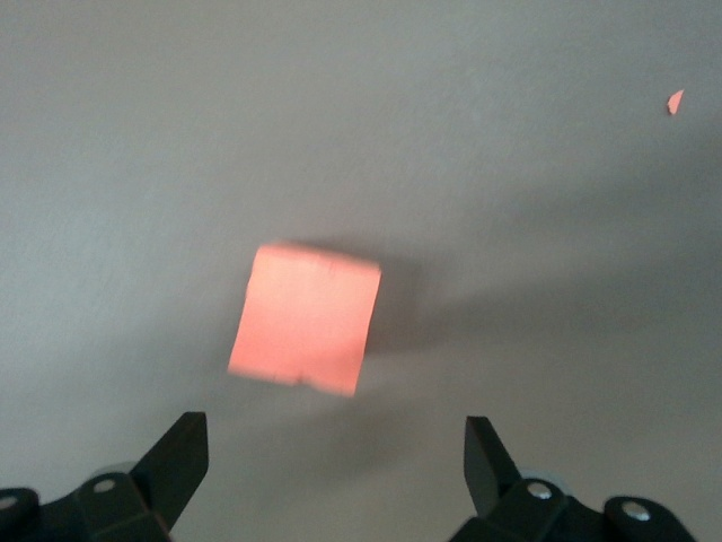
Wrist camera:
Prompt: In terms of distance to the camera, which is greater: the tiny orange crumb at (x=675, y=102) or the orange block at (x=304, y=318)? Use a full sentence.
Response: Comparing the orange block at (x=304, y=318) and the tiny orange crumb at (x=675, y=102), the more distant object is the tiny orange crumb.

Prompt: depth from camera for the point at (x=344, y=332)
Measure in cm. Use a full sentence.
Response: The camera is separated from the point at (x=344, y=332) by 20.4 centimeters.

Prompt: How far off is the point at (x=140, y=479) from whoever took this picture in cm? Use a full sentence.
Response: The point at (x=140, y=479) lies at roughly 11.3 centimeters from the camera.

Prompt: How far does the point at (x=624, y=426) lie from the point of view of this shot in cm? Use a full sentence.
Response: The point at (x=624, y=426) lies at roughly 27.0 centimeters from the camera.

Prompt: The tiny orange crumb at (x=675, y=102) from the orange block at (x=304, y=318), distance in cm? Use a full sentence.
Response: The straight-line distance between the tiny orange crumb at (x=675, y=102) and the orange block at (x=304, y=318) is 24.3 centimeters.

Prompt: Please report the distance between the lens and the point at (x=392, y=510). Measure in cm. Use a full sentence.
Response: From where the picture was taken, the point at (x=392, y=510) is about 27.6 centimeters away.

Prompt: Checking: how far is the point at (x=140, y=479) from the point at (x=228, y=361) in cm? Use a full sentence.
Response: The point at (x=140, y=479) and the point at (x=228, y=361) sit about 15.5 centimeters from each other.

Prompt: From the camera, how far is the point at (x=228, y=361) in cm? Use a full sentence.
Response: The range from the camera to the point at (x=228, y=361) is 26.6 centimeters.

